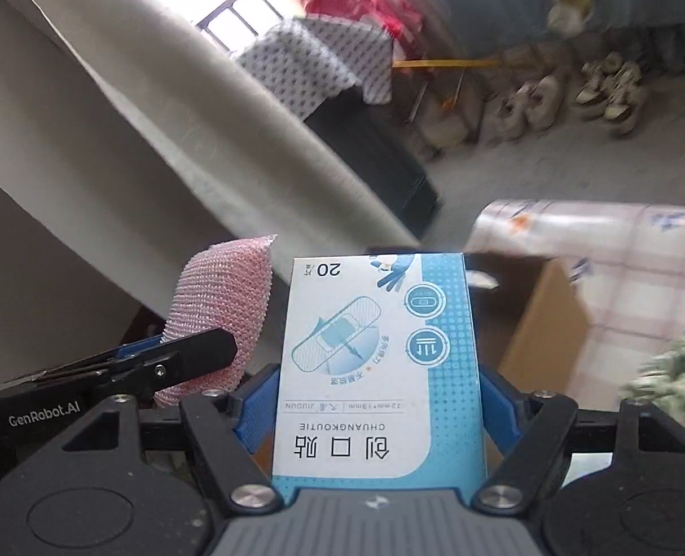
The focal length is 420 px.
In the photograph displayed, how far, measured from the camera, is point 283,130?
852 mm

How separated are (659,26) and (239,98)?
1.203 m

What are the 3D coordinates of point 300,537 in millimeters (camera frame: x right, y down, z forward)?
(-6, 35, 48)

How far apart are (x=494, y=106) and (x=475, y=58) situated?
21.7cm

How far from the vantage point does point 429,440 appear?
115 millimetres

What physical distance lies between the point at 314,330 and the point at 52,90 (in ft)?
2.883

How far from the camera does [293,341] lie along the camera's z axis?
5.44 inches

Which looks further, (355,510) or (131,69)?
(131,69)

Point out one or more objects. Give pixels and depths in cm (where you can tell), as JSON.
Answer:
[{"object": "pale curtain", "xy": [60, 127], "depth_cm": 67.4}, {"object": "cardboard box", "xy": [540, 325], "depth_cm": 34.8}, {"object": "sponge", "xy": [224, 314]}, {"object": "checked plastic tablecloth", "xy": [680, 268], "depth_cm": 35.3}]

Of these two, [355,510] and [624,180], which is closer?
[355,510]

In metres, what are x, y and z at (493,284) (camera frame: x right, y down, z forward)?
(0.167, 0.007, 0.445)

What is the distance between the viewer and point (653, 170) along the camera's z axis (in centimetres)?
87.3

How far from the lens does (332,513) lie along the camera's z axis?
0.175 ft

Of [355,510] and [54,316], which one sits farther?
[54,316]

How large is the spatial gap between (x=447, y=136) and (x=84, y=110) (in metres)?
1.317

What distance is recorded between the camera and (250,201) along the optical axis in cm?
83.5

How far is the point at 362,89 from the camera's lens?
45.83 inches

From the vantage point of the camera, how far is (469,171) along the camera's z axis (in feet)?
4.686
